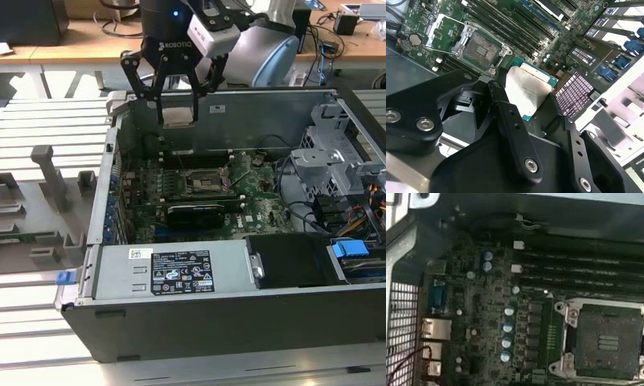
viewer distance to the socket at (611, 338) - 32.6 cm
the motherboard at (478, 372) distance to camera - 33.3 cm
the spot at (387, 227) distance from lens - 19.0 cm
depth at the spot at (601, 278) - 33.0 cm
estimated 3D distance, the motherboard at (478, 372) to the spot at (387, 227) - 18.1 cm
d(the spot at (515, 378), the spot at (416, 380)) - 8.6 cm
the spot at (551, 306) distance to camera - 33.3 cm
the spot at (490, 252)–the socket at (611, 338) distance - 13.4 cm
